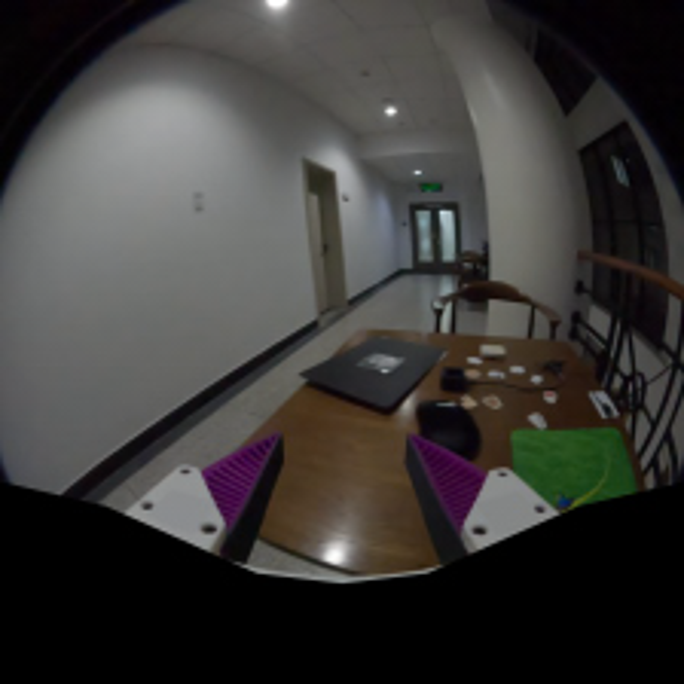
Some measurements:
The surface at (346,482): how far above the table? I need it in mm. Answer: about 0 millimeters
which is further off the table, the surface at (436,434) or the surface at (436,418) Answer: the surface at (436,418)
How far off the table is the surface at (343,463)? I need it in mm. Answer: about 0 millimeters
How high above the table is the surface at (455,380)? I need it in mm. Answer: about 23 millimeters
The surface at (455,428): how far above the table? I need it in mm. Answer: about 25 millimeters
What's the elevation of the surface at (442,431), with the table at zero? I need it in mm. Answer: about 20 millimeters
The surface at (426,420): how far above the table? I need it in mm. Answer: about 34 millimeters
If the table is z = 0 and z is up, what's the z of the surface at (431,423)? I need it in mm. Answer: about 30 millimeters
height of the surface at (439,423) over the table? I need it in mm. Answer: about 30 millimeters
